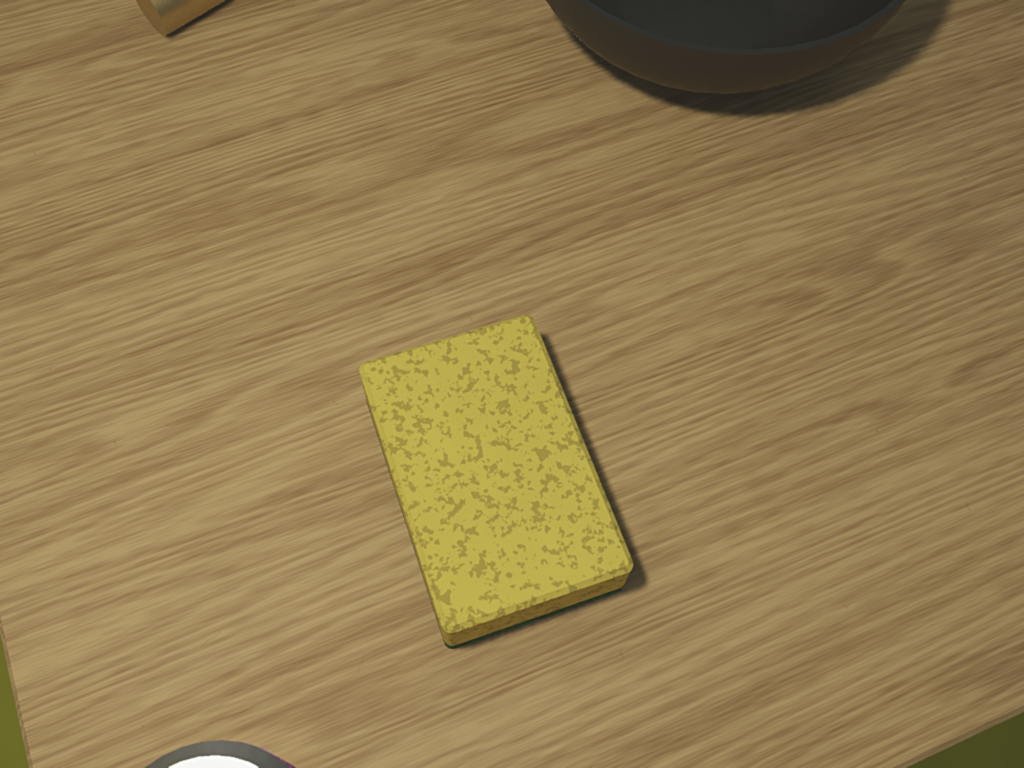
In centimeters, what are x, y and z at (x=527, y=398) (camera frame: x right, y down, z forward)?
(0.6, 0.5, 39.6)

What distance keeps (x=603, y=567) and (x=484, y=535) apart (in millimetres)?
43

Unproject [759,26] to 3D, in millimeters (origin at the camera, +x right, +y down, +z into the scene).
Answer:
(120, -174, 513)

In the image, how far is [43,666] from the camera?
0.380 m

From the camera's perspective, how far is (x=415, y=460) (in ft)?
1.259

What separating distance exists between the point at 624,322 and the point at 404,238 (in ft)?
0.337

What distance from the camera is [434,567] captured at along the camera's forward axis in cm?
36.7

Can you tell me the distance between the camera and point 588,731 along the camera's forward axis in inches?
14.80

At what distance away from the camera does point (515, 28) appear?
0.513m

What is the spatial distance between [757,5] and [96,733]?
43.4 cm

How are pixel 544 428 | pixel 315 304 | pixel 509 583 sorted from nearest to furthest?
pixel 509 583 → pixel 544 428 → pixel 315 304

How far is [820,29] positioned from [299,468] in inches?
12.46

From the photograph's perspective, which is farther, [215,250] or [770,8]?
[770,8]

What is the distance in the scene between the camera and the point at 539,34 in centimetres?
51.2

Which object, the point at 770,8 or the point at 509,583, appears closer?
the point at 509,583

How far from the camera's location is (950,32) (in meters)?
0.520

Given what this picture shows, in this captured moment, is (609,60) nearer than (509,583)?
No

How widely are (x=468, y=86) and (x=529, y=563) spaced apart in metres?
0.242

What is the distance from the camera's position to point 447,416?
39.2cm

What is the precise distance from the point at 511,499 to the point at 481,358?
0.188 feet

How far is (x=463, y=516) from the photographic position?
1.232ft

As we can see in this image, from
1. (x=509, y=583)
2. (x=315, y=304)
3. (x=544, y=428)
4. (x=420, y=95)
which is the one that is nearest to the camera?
(x=509, y=583)

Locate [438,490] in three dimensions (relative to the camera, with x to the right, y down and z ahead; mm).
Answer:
(-26, 38, 379)
